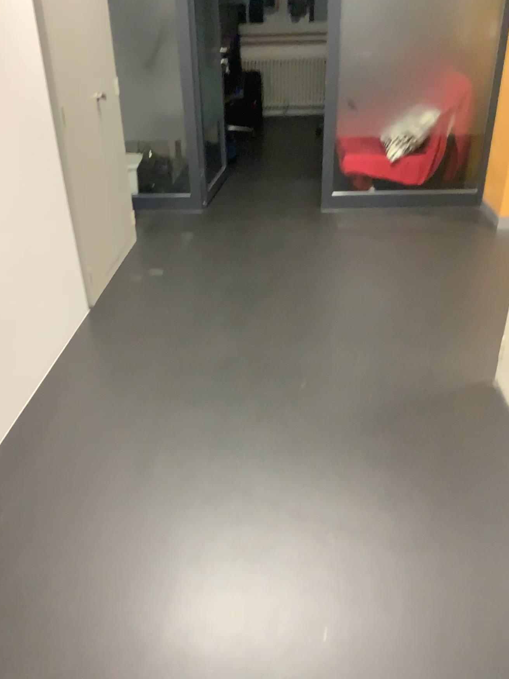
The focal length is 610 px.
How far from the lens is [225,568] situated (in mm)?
1748

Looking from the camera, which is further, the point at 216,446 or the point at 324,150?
the point at 324,150

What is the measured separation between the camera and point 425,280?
3.50 metres

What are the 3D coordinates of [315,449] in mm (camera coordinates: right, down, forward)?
(219, 396, 2214)

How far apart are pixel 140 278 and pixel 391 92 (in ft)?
7.08

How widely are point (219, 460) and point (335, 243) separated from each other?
2291mm

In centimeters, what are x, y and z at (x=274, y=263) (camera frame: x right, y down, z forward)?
(12, -47, 378)

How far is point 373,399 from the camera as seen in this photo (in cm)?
248

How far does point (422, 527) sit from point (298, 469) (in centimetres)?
45

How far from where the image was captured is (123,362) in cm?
277

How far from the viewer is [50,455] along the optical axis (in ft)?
7.27

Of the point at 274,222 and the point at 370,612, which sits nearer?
the point at 370,612

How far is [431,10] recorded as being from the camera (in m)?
3.92

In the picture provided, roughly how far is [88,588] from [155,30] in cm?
370

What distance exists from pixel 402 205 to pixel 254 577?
3.50m

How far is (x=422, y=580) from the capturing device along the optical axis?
1.70m

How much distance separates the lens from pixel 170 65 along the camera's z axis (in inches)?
164

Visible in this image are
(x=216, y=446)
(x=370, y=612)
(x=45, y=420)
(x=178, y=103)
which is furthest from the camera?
(x=178, y=103)

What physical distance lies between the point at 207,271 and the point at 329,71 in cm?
167

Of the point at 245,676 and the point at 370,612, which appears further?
the point at 370,612

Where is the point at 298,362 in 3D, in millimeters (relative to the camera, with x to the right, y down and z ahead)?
(194, 101, 2741)

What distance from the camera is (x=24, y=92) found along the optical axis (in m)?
2.45

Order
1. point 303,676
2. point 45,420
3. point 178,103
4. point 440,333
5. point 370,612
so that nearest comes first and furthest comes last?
point 303,676, point 370,612, point 45,420, point 440,333, point 178,103
